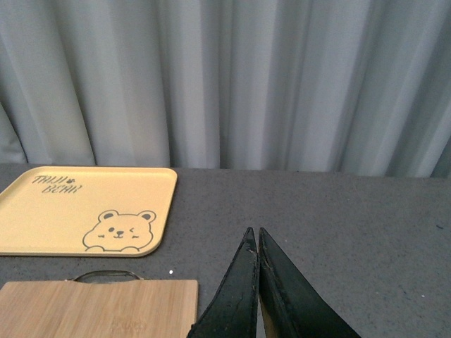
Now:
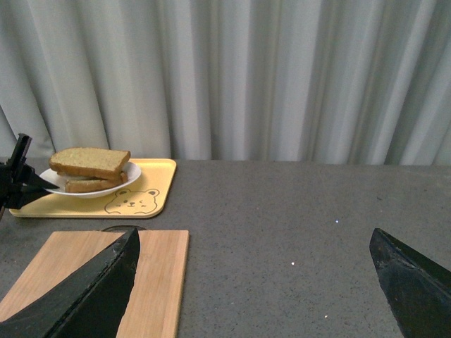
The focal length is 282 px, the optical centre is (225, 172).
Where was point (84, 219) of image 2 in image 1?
[54, 257]
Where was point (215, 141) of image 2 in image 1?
[225, 145]
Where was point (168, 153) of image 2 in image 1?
[166, 160]
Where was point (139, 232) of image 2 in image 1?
[129, 283]
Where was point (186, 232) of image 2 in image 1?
[194, 282]
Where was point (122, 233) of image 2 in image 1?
[104, 285]
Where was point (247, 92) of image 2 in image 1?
[269, 86]
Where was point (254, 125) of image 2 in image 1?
[274, 128]
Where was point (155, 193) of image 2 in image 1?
[150, 217]
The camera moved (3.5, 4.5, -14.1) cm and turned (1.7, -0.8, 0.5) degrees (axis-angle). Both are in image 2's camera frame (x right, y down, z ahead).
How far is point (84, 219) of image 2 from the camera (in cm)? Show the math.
Match in image 1: (54, 257)
Lens distortion: small
Corrected for the turn = (54, 257) rotated by (-1.7, 0.8, -0.5) degrees = (59, 267)
Disparity in y = 267 − 219 = 48 px
Pixels from centre = 267 − 172 = 95 px
Depth = (focal length × move down − pixels from centre × move ahead) ÷ disparity = (282 × 4.5 − 95 × (-14.1)) ÷ 48 = (1269 − (-1339.5)) ÷ 48 = 2608.5 ÷ 48 = 54.3 cm
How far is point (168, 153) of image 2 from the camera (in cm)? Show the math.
Match in image 1: (166, 160)
Lens distortion: small
Corrected for the turn = (166, 160) rotated by (-1.7, 0.8, -0.5) degrees = (170, 169)
Disparity in y = 169 − 153 = 16 px
Pixels from centre = 169 − 172 = -3 px
Depth = (focal length × move down − pixels from centre × move ahead) ÷ disparity = (282 × 4.5 − (-3) × (-14.1)) ÷ 16 = (1269 − 42.3) ÷ 16 = 1226.7 ÷ 16 = 76.7 cm
